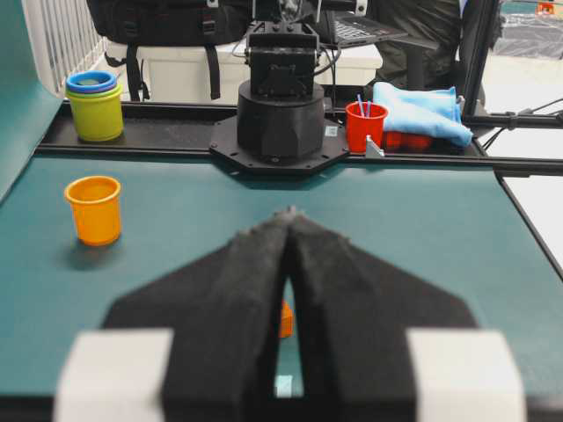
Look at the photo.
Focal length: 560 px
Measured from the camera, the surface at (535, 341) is 52 cm away.
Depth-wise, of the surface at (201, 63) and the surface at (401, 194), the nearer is the surface at (401, 194).
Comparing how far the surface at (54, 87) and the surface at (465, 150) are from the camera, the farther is the surface at (54, 87).
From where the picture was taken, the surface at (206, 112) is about 97 cm away.
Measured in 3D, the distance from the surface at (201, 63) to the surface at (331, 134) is 90 cm.
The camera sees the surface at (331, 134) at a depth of 87 cm.
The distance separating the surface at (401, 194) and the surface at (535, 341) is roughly 28 cm.
